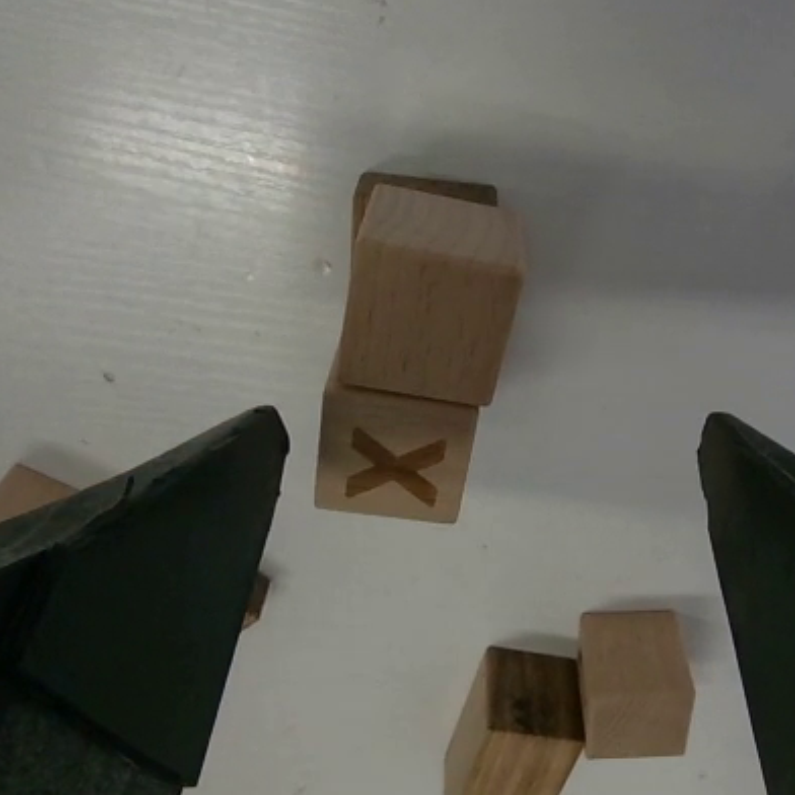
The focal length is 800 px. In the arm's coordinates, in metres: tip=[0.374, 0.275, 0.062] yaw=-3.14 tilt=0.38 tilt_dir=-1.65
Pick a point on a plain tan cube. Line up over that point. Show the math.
Plain tan cube: pixel (637, 686)
Where the gripper would land: (488, 418)
Error right in the image: about 0.040 m
Error up in the image: about -0.107 m
Image right, in the arm's axes = (cos(yaw), sin(yaw)) = (cos(-3.14), sin(-3.14)) = (-1.000, -0.002)
Image up, in the arm's axes = (-sin(yaw), cos(yaw)) = (0.002, -1.000)
Move = error right * image right + error up * image up = 0.040 * (-1.000, -0.002) + (-0.107) * (0.002, -1.000) = (-0.040, 0.107) m
Goal = tip + move = (0.374, 0.275) + (-0.040, 0.107) = (0.334, 0.382) m
Length of the move = sqrt((-0.040)^2 + 0.107^2) = 0.114 m
Lined up before moving (within 0.02 m)? 0.114 >= 0.02, so no
